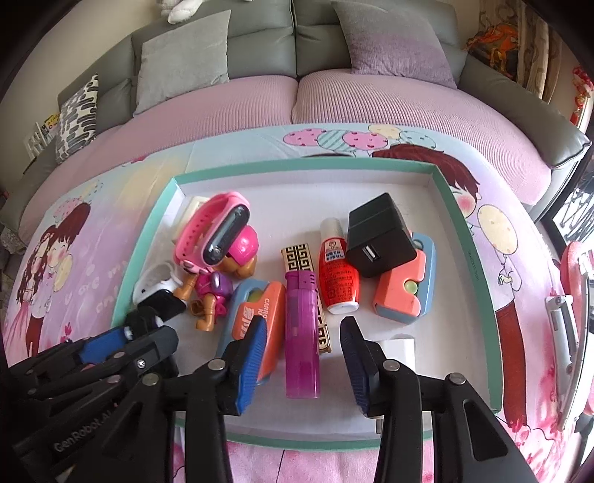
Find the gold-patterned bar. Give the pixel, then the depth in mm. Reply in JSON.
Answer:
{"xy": [297, 256], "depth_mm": 166}

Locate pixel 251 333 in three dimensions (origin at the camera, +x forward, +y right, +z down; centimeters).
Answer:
(10.2, -2.3, 3.3)

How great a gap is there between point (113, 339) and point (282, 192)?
0.203 m

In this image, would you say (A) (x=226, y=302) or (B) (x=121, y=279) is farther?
(B) (x=121, y=279)

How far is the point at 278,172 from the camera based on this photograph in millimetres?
219

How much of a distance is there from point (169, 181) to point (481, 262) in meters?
0.309

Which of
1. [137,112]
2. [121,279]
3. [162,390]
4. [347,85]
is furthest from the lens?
[137,112]

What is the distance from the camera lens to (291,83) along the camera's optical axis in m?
0.606

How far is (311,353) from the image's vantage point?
0.405 ft

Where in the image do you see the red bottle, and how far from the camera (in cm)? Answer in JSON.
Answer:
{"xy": [338, 271], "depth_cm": 15.2}

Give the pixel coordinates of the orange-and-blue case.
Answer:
(256, 316)

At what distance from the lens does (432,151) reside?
0.826 feet

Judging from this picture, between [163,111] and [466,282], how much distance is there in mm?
801

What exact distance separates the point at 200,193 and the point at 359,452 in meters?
0.285

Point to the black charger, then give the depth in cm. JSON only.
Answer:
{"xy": [379, 234], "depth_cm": 13.3}

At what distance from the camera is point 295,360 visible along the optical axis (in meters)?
0.122

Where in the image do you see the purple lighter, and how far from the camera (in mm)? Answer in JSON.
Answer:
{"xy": [302, 334], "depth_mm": 128}

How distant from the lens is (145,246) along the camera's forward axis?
186mm

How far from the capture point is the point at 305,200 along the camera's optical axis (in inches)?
8.41

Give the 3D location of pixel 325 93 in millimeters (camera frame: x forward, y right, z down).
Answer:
(419, 55, -388)

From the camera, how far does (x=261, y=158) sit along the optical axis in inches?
10.38

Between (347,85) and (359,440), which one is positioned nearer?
(359,440)
